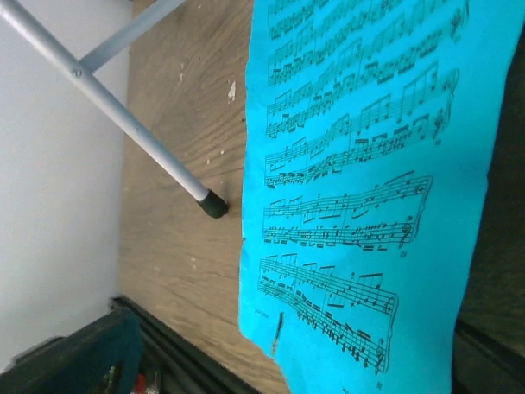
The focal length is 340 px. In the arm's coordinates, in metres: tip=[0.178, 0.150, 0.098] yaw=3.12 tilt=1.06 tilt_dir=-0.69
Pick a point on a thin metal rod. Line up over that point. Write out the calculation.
Thin metal rod: pixel (98, 56)
Where the gripper would land: (444, 304)
Error right in the image: about -0.174 m
Error up in the image: about 0.160 m
Image right, in the arm's axes = (cos(yaw), sin(yaw)) = (cos(3.12), sin(3.12)) = (-1.000, 0.022)
Image up, in the arm's axes = (-sin(yaw), cos(yaw)) = (-0.022, -1.000)
Move = error right * image right + error up * image up = -0.174 * (-1.000, 0.022) + 0.160 * (-0.022, -1.000) = (0.170, -0.164) m
New position = tip + move = (0.178, 0.150) + (0.170, -0.164) = (0.348, -0.014) m
Length of the move = sqrt(0.170^2 + (-0.164)^2) = 0.236 m
Lined up before moving (within 0.02 m)? 0.236 >= 0.02, so no
